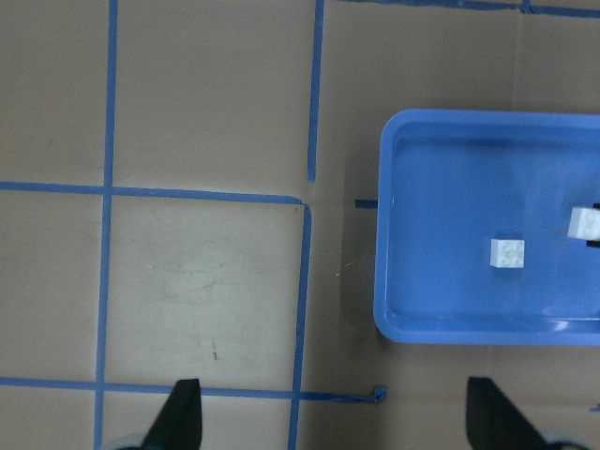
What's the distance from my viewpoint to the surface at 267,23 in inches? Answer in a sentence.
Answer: In camera coordinates, the surface at 267,23 has a depth of 20.5 in.
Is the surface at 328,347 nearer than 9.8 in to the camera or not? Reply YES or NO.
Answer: NO
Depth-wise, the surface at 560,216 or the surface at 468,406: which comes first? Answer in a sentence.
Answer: In this photo, of the surface at 560,216 and the surface at 468,406, the one closer to the camera is the surface at 468,406.
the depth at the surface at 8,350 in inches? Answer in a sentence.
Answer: The estimated depth of the surface at 8,350 from the camera is 21.1 in.
